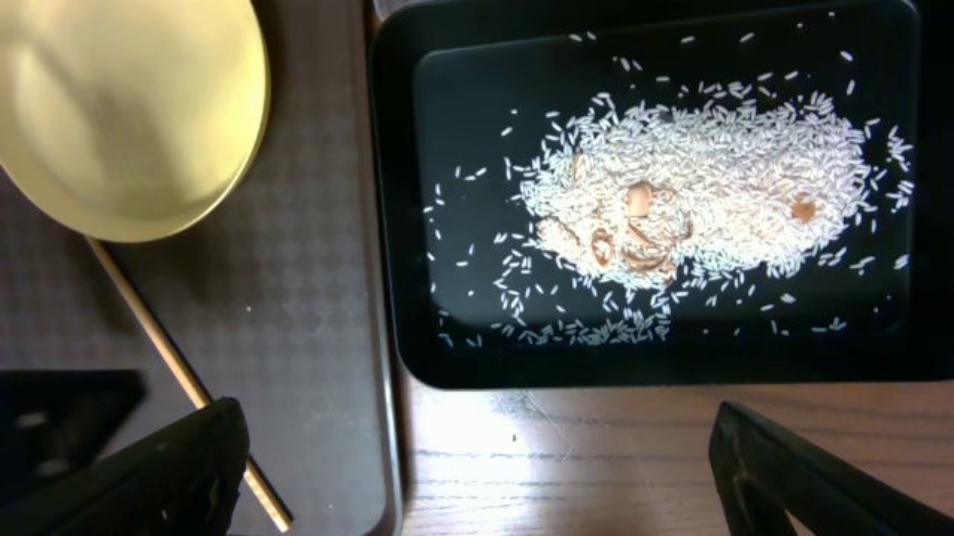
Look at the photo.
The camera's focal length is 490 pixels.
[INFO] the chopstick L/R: left
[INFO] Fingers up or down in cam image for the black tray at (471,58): up
